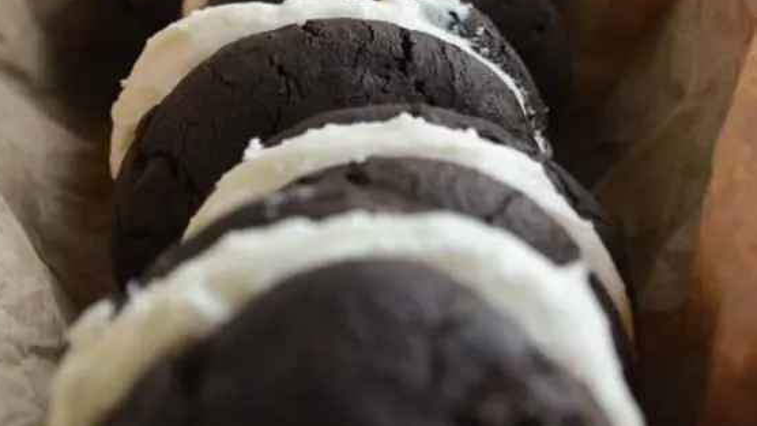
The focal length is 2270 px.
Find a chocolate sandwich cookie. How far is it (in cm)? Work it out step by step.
Location: (413, 196)
Opposite edges: (164, 253), (617, 274)
Apparent span = sqrt((617 - 164)**2 + (274 - 253)**2) = 453 px
Real span ~ 5.0 cm
Depth = focal length * real span / apparent span = 2270 * 5.0 / 453 = 25.1 cm
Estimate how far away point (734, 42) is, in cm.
33.7
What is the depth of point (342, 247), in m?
0.231
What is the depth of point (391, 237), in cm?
23.2
